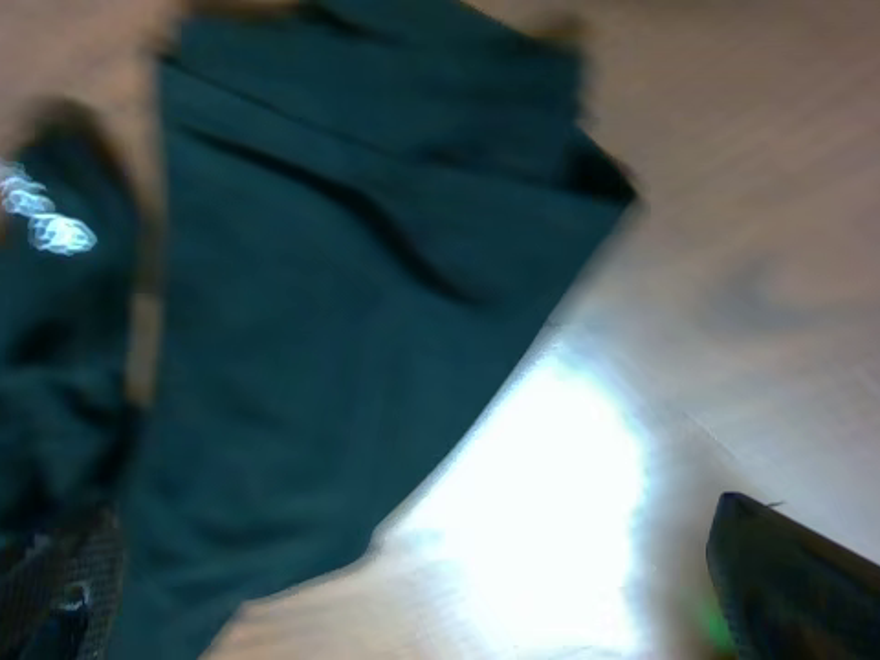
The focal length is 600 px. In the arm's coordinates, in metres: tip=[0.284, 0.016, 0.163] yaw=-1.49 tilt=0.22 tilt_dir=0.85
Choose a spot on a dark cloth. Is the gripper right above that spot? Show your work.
Dark cloth: pixel (398, 195)
Spot straight below the gripper: (472, 302)
Gap right in the picture ≈ -0.032 m
Gap up in the picture ≈ 0.046 m
Picture right, in the arm's axes = (cos(yaw), sin(yaw)) = (cos(-1.49), sin(-1.49)) = (0.081, -0.997)
Picture up, in the arm's axes = (-sin(yaw), cos(yaw)) = (0.997, 0.081)
Move = gap right * picture right + gap up * picture up = -0.032 * (0.081, -0.997) + 0.046 * (0.997, 0.081) = (0.043, 0.036) m
Target = tip + move = (0.284, 0.016) + (0.043, 0.036) = (0.327, 0.052) m
Distance to move = sqrt(0.043^2 + 0.036^2) = 0.056 m
Lined up (within 0.02 m)? 0.056 >= 0.02, so no
